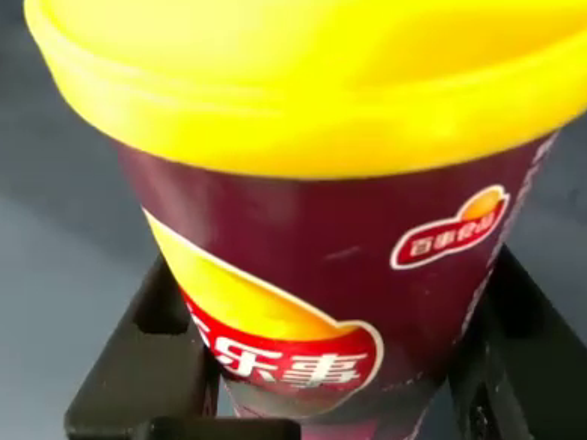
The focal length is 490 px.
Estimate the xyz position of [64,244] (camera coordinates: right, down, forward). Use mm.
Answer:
(-137, 15, 296)

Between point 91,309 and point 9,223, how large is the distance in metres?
0.089

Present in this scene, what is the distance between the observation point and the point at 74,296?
27.5cm

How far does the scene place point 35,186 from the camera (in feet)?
1.066

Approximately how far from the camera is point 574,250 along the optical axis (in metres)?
0.289

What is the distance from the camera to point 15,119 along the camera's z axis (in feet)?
1.194

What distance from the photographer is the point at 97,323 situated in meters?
0.265

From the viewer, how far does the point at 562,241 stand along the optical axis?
11.51 inches

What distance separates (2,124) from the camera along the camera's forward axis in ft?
1.188

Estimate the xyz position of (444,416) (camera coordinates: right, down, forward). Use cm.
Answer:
(7.0, 9.1, 23.3)

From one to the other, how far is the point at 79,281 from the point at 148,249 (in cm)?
4.2

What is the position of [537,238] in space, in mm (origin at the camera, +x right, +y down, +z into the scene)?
(144, 11, 294)

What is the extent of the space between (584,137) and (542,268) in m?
0.075

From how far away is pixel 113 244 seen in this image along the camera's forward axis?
29.5cm

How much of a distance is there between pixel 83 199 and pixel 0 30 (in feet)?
0.749

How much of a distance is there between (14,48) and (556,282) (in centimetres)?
44.6

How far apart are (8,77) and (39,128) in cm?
7.4

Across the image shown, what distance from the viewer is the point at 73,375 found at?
0.248 m
